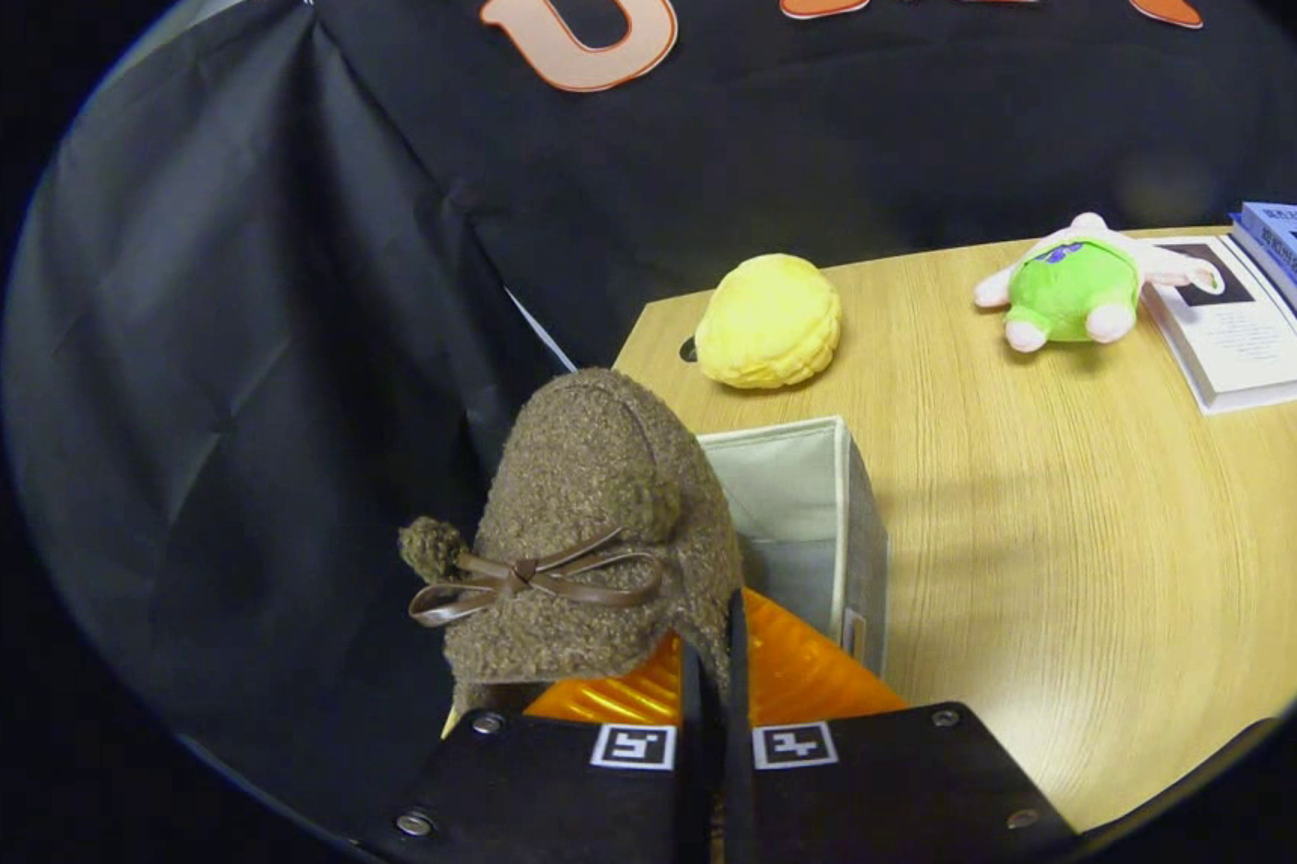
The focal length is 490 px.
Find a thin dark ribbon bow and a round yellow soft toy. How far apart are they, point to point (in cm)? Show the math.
Thin dark ribbon bow: at (545, 575), depth ≈ 11.3 cm
Round yellow soft toy: at (772, 318), depth ≈ 47.4 cm
Difference across the image ≈ 16.5 cm
Depth difference = 47.4 - 11.3 = 36.1 cm
Distance = √(difference across the image² + depth difference²) = √(16.5² + 36.1²) = 39.7 cm
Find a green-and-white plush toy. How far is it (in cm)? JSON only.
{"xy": [1068, 288], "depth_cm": 34.1}
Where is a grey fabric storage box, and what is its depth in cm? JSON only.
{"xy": [794, 477], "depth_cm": 28.7}
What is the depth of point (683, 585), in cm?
11.9
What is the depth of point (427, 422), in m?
0.790
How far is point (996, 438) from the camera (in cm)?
38.2
